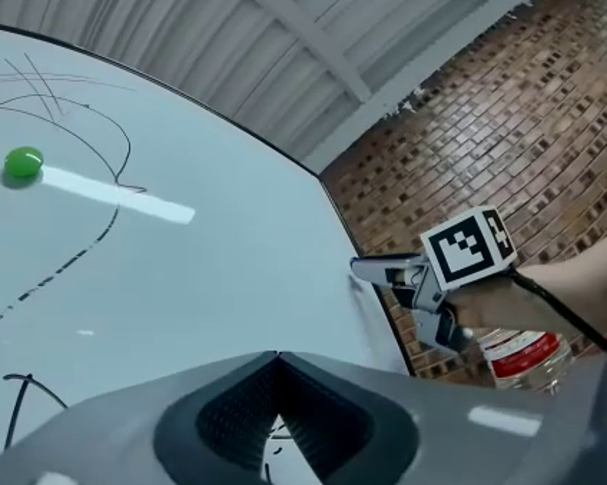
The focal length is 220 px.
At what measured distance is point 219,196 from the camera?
0.22m

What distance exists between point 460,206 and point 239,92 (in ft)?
4.90

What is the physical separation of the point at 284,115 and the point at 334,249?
5.105ft

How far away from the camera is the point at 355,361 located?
221 mm

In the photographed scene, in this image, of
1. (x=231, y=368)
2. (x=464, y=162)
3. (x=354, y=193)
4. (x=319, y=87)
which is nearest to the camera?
(x=231, y=368)

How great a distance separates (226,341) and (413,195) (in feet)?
3.83

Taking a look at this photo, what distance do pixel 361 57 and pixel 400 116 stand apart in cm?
60.5

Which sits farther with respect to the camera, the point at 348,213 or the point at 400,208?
the point at 348,213

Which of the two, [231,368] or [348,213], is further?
[348,213]

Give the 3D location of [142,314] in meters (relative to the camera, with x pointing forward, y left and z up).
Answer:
(0.100, 0.091, -0.042)

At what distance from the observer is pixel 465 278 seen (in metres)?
0.19

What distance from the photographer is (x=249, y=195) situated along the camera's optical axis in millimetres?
268

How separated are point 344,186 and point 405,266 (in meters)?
1.19

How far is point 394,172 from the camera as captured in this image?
1.17 meters

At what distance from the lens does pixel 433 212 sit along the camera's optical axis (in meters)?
0.99

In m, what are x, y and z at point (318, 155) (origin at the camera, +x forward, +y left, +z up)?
(1.595, -0.124, 0.663)

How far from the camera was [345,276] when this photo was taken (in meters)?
0.33

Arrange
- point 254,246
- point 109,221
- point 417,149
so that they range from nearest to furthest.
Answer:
point 109,221 < point 254,246 < point 417,149

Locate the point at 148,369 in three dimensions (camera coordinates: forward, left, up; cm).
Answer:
(8.5, 7.9, -6.8)

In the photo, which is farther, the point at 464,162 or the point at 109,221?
the point at 464,162

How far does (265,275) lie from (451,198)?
42.42 inches

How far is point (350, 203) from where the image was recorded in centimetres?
130.7

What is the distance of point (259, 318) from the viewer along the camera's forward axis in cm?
16.5
